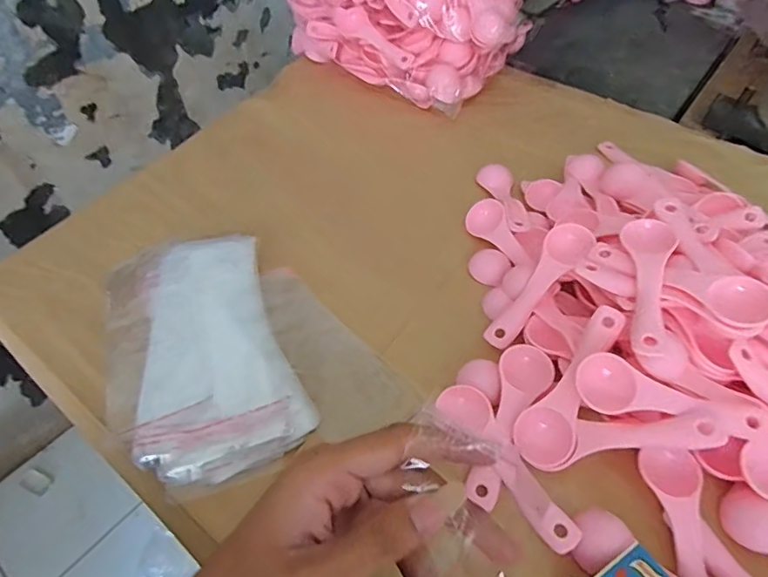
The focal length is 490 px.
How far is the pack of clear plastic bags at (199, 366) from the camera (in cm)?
35.9
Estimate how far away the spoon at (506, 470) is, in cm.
30.6
